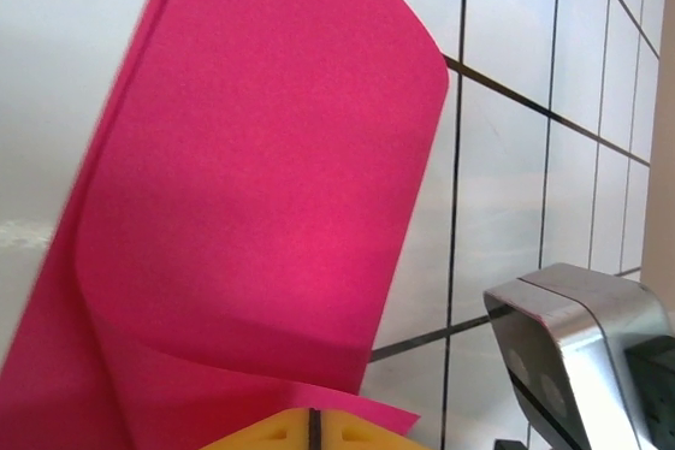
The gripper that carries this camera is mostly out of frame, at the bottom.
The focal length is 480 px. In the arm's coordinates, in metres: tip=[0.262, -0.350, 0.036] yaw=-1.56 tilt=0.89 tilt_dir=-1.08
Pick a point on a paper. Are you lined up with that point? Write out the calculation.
Paper: pixel (207, 300)
Going straight down, the gripper lands at: (236, 402)
Error right in the image ≈ -0.006 m
Error up in the image ≈ 0.024 m
Image right, in the arm's axes = (cos(yaw), sin(yaw)) = (cos(-1.56), sin(-1.56)) = (0.011, -1.000)
Image up, in the arm's axes = (-sin(yaw), cos(yaw)) = (1.000, 0.011)
Move = error right × image right + error up × image up = -0.006 × (0.011, -1.000) + 0.024 × (1.000, 0.011) = (0.024, 0.006) m
Goal = tip + move = (0.262, -0.350) + (0.024, 0.006) = (0.286, -0.344) m
Length of the move = √(0.024² + 0.006²) = 0.025 m
Lined up (within 0.02 m)? 0.025 ≥ 0.02, so no
